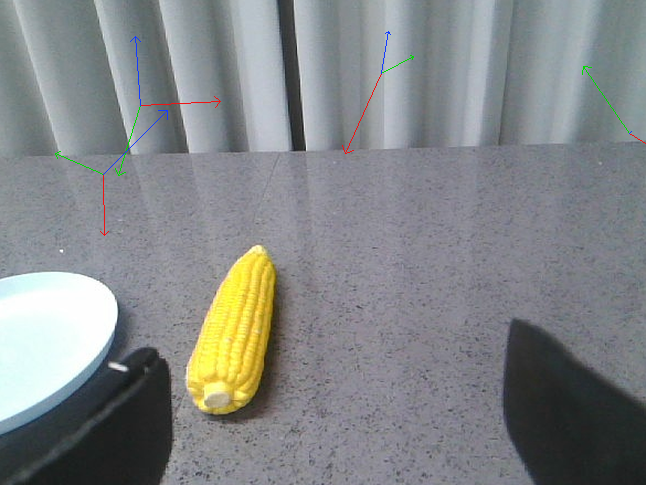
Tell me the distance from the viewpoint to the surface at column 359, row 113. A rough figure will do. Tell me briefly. It's roughly 78 centimeters from the lens.
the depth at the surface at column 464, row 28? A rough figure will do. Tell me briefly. That's 70 centimeters.
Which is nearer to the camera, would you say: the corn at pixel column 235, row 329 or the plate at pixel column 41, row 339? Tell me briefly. The corn, by the look of it.
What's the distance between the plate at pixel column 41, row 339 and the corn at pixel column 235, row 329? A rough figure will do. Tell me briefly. It comes to 18 centimeters.
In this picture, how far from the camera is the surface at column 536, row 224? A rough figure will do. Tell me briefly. Roughly 57 centimeters.
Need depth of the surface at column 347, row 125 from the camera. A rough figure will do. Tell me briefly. That's 80 centimeters.
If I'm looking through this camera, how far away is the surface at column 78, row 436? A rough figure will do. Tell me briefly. Roughly 8 centimeters from the viewpoint.
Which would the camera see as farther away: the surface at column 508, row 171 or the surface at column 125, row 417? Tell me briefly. The surface at column 508, row 171 is farther.
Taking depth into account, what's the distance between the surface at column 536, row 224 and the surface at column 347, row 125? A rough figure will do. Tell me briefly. Looks like 33 centimeters.
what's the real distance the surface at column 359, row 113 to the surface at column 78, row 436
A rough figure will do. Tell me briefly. Around 74 centimeters.
